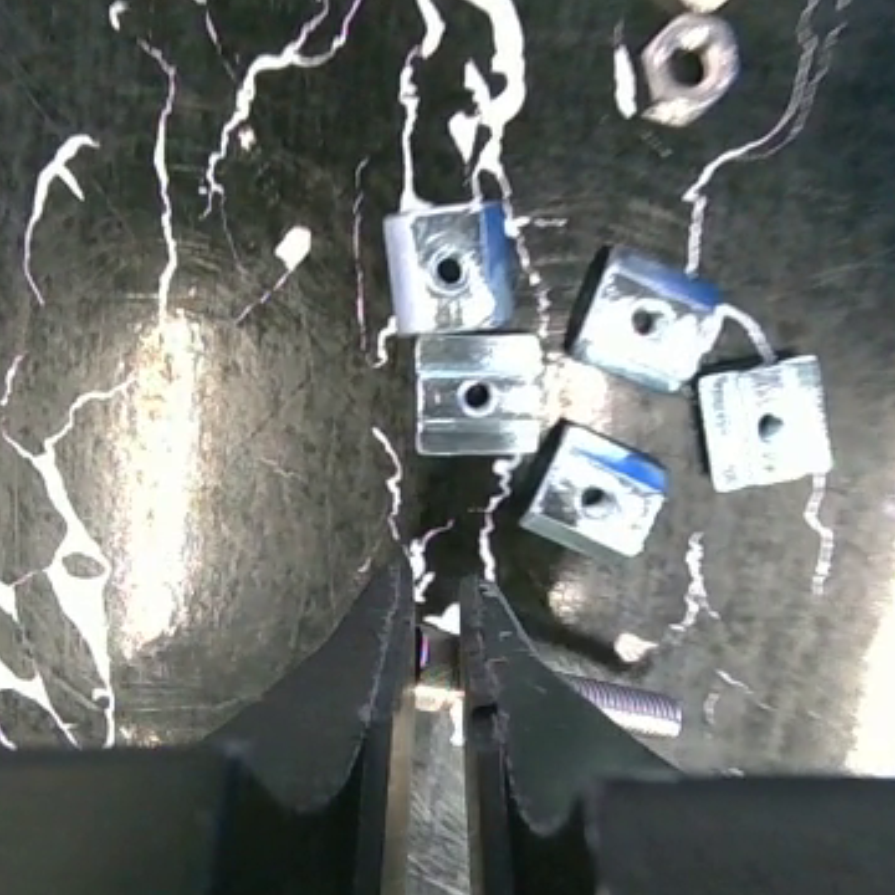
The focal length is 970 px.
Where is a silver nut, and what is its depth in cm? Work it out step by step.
Pixel: (689, 60)
Opposite edges: (689, 16), (689, 123)
Size in the image = 123 - 16 = 107 px
Actual size ~ 1.6 cm
Distance = focal length * actual size / size in the image = 970 * 1.6 / 107 = 14.5 cm
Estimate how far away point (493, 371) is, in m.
0.16
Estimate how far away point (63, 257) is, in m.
0.16
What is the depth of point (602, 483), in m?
0.16
